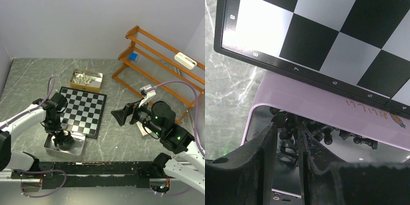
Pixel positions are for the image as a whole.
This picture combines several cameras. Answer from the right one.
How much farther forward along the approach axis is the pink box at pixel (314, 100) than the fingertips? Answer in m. approx. 0.007 m
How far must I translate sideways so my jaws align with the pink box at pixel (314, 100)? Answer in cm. right 2.1 cm
